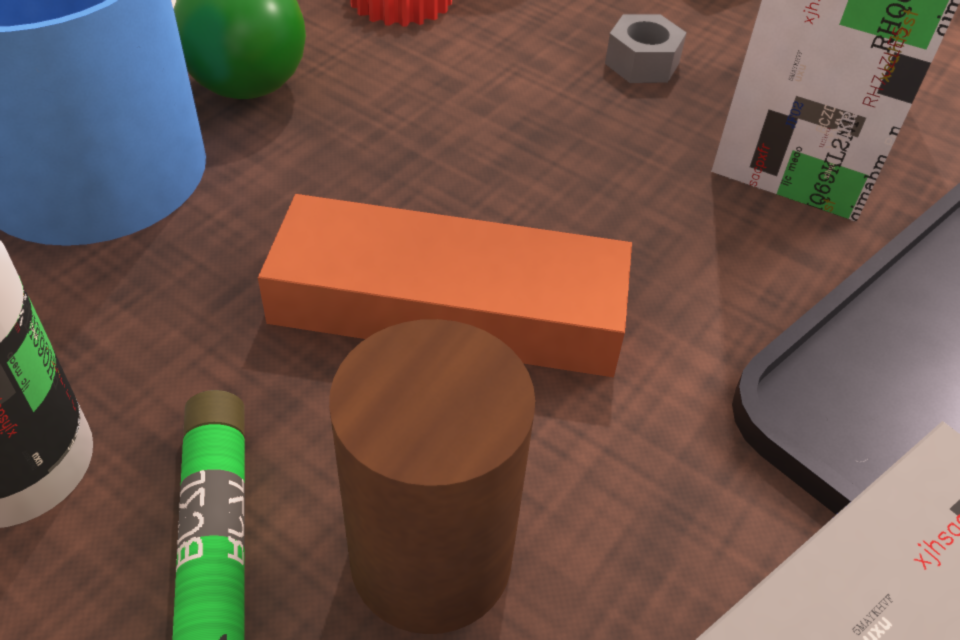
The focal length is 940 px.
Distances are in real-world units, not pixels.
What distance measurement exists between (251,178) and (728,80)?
0.754ft

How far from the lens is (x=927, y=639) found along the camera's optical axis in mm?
200

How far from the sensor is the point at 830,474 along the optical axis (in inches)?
11.54

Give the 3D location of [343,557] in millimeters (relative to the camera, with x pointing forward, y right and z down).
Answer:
(279, -41, 71)

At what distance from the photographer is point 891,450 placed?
30.9 centimetres

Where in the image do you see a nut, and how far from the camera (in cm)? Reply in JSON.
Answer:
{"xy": [645, 57], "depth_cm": 43.5}

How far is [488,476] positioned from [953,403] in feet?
0.648

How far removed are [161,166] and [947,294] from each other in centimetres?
30.3

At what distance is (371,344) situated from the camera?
0.754 ft

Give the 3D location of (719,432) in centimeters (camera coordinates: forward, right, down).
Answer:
(31.4, 8.0, 3.8)

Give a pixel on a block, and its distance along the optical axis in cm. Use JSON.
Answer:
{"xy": [450, 279], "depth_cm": 32.1}

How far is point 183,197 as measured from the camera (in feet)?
1.233

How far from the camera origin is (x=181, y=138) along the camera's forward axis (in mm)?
362

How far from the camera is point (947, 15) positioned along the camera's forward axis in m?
0.316

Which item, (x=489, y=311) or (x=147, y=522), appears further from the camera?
(x=489, y=311)

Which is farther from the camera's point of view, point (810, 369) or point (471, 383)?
point (810, 369)

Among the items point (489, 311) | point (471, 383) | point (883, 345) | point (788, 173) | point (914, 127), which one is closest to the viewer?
point (471, 383)

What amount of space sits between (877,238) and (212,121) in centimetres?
28.6

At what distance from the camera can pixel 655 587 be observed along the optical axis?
277 millimetres
